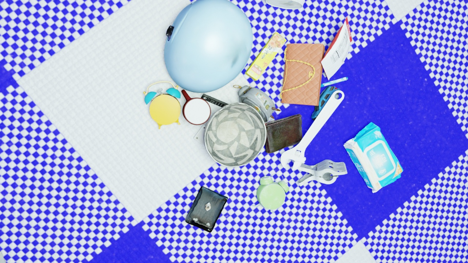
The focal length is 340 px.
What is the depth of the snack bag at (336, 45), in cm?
97.0
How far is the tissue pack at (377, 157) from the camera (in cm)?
104.5
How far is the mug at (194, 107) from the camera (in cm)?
92.0
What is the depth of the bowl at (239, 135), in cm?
93.5
